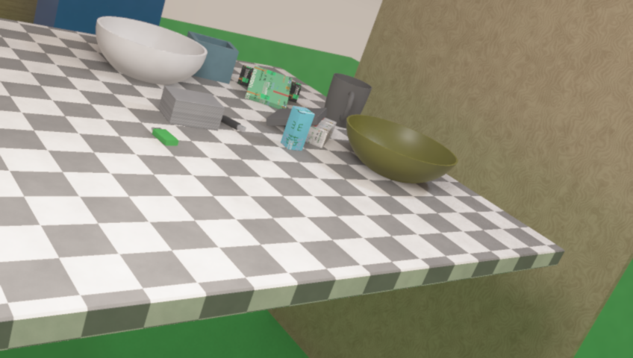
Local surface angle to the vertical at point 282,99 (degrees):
70 deg
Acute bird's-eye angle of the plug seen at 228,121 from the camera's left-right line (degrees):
30 deg
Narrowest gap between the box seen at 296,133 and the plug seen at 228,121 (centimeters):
6 cm
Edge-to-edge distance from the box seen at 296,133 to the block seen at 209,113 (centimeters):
10 cm
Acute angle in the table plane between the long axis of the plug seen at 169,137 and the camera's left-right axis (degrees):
47 deg
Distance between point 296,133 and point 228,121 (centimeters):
11 cm
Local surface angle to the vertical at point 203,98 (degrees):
90 deg
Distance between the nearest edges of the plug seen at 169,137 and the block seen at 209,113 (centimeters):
4 cm
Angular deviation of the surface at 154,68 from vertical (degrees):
27 deg
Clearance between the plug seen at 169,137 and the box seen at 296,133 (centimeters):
20 cm
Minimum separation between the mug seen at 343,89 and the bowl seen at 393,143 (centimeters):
5 cm
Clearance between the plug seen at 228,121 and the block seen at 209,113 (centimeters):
2 cm
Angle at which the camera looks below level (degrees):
20 deg
